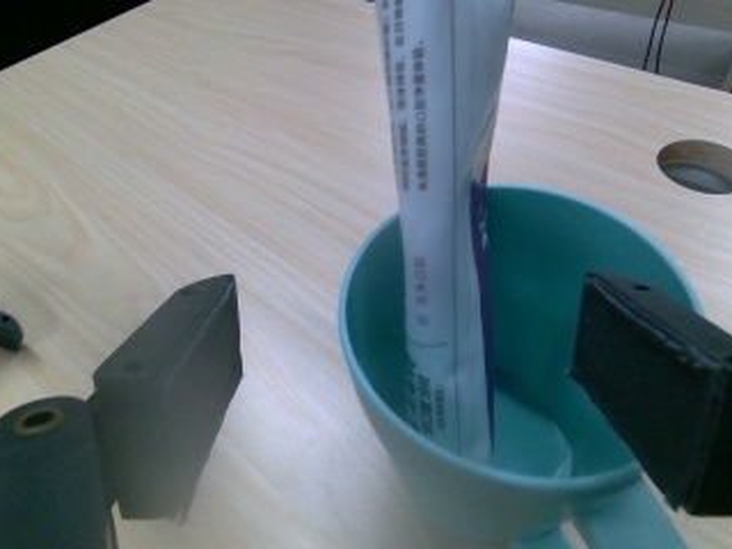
**Question:** Give the depth of pixel (314, 438) relative to the camera. (Unit: inches)
**Answer:** 8.1 inches

**Question:** I'm trying to figure out if pixel (314, 476) or pixel (520, 188) is closer to the camera. Which?
**Answer:** pixel (520, 188)

**Question:** How much distance separates the camera from the teal cup at (570, 243) in inches?
**Answer:** 5.9 inches

